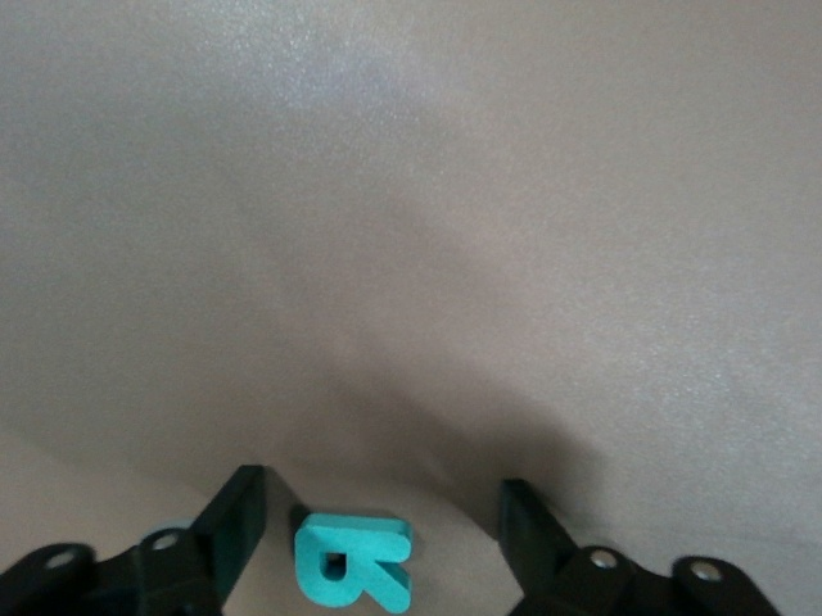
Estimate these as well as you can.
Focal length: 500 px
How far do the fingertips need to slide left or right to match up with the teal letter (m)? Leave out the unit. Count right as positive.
-0.01
